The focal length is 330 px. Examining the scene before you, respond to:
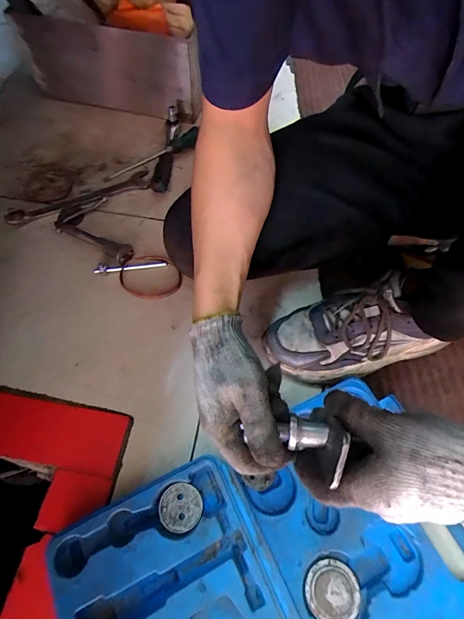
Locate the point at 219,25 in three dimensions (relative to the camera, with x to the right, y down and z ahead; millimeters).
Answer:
(-10, -227, 265)

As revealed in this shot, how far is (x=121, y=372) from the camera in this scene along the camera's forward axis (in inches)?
17.57

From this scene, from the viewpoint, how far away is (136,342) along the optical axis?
0.470 meters

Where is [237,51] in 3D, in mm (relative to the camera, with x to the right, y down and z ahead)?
(5, -214, 276)

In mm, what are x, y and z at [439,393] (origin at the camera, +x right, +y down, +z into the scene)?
(273, 111, 437)

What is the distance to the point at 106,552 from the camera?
0.337 meters

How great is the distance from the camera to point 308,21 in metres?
0.256

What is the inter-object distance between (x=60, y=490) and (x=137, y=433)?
0.099 meters

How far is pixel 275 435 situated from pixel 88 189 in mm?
541

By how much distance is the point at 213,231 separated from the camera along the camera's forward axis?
0.329 m

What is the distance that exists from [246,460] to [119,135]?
0.728m

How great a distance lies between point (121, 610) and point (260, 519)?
161 mm

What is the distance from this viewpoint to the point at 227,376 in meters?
0.282

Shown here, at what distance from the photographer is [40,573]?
13.66 inches

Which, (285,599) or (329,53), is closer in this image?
(329,53)

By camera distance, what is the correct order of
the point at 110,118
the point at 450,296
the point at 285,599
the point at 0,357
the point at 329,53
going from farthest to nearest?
1. the point at 110,118
2. the point at 0,357
3. the point at 285,599
4. the point at 329,53
5. the point at 450,296

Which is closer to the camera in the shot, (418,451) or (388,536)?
(418,451)

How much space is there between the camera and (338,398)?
29.0 cm

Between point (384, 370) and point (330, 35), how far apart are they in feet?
1.225

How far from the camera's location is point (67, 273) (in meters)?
0.527

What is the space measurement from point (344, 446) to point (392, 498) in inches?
1.69

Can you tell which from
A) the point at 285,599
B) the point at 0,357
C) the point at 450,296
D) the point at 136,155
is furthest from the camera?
the point at 136,155

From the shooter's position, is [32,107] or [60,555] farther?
[32,107]
